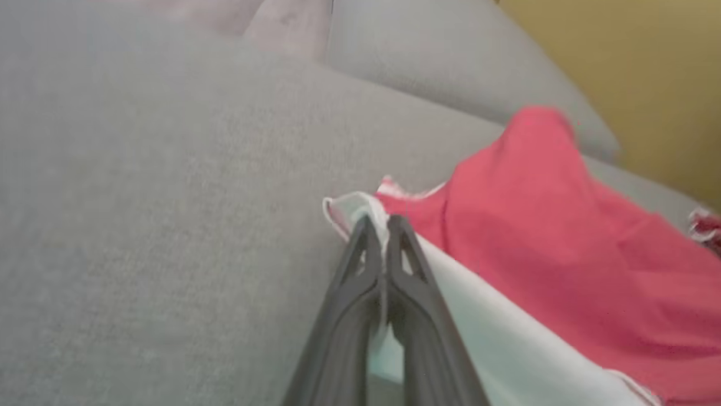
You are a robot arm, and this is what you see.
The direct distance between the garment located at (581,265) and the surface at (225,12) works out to 55.2 inches.
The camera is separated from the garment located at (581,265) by 7.8 inches.
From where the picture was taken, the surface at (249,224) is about 8.2 inches away.
